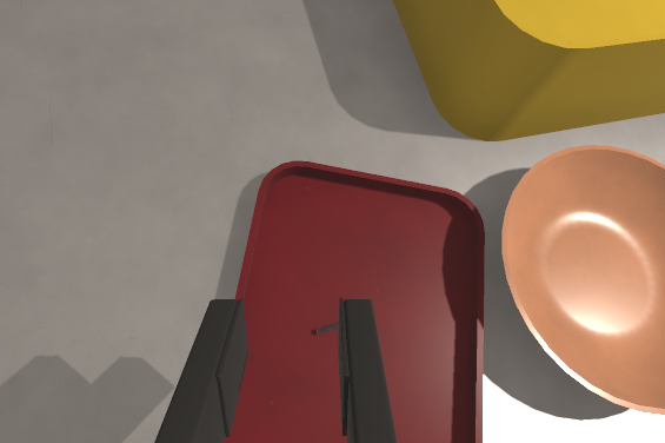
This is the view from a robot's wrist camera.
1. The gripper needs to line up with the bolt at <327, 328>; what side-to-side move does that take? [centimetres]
1.3 centimetres to the right.
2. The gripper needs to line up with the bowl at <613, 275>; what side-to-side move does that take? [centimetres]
19.5 centimetres to the right.
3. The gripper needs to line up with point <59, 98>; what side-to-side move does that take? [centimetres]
15.1 centimetres to the left.
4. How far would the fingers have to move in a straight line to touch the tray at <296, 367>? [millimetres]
91 millimetres.
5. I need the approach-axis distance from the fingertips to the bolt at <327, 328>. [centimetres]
7.0 centimetres.
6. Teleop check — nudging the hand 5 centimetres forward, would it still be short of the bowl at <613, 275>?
Yes.
